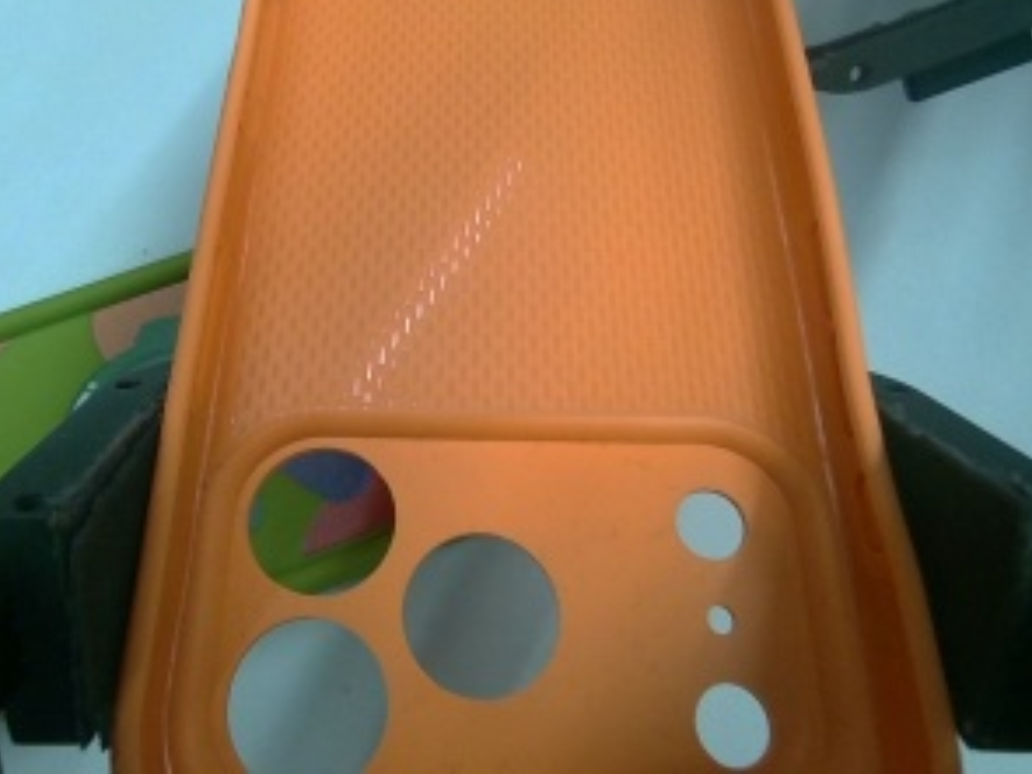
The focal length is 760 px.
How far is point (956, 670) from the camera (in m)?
0.067
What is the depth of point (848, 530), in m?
0.078
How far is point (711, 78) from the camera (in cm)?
9.9
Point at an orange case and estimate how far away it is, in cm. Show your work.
Pixel: (519, 299)
Edge pixels: (183, 351), (858, 351)
Apparent size = 858 - 183 = 675 px
True size ~ 7.1 cm
Distance from the camera = focal length * true size / apparent size = 760 * 7.1 / 675 = 8.0 cm
